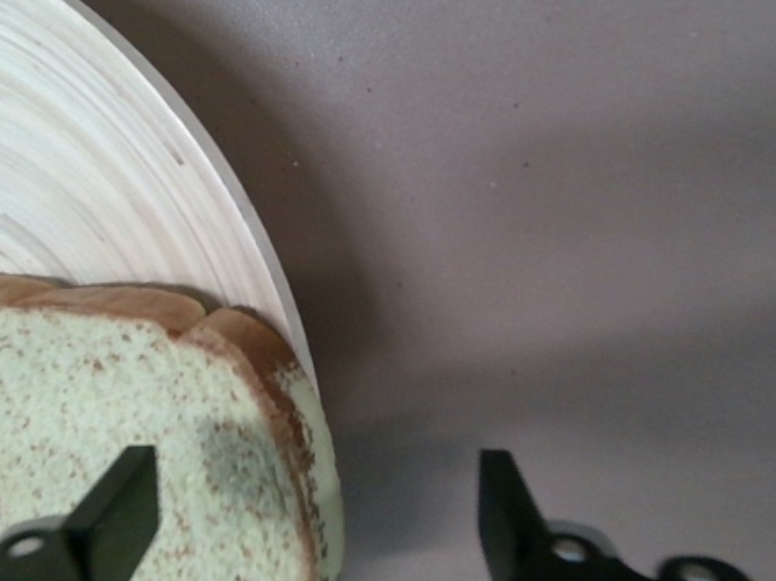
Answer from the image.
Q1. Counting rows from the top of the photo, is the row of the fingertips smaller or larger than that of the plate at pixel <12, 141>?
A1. The row number is larger for the fingertips.

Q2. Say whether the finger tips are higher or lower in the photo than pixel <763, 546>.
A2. The finger tips are higher in the photo.

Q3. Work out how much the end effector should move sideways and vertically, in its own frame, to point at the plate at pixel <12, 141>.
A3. Move 10.4 centimetres to the left and 8.6 centimetres up.

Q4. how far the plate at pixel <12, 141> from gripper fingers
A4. 14.5 centimetres in a straight line.

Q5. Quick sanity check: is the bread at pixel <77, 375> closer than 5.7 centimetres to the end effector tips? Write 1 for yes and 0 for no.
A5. 0

